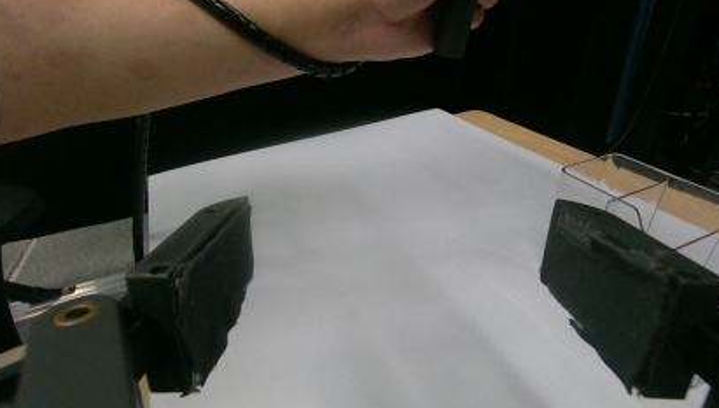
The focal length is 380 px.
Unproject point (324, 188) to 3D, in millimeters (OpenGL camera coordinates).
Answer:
(-44, 20, -487)

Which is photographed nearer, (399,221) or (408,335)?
(408,335)

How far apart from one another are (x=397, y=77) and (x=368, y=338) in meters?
1.082

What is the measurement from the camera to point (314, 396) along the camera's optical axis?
25.4cm

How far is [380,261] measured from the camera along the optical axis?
0.362 m

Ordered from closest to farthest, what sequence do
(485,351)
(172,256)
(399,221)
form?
(172,256), (485,351), (399,221)

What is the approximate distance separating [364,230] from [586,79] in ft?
4.236

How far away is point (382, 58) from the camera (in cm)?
28.4

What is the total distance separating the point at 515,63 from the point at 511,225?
122.7 cm

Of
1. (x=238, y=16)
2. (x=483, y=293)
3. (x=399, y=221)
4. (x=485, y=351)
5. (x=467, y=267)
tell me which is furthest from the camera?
(x=399, y=221)

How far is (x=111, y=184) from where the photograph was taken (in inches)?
47.65

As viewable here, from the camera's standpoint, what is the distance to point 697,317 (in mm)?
61

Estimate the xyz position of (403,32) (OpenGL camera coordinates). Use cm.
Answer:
(3.1, 12.2, -27.0)

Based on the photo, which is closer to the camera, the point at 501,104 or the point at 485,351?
the point at 485,351

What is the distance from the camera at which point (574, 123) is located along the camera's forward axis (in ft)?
4.641

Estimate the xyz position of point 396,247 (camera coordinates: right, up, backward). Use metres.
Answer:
(0.037, -0.043, -0.379)

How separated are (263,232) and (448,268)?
0.662 ft

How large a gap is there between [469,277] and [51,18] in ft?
1.150

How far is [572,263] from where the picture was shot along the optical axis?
0.274ft

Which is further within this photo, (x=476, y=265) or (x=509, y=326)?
(x=476, y=265)

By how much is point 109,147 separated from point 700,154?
215.9 centimetres

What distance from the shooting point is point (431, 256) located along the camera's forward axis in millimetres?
363

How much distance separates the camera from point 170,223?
1.456ft
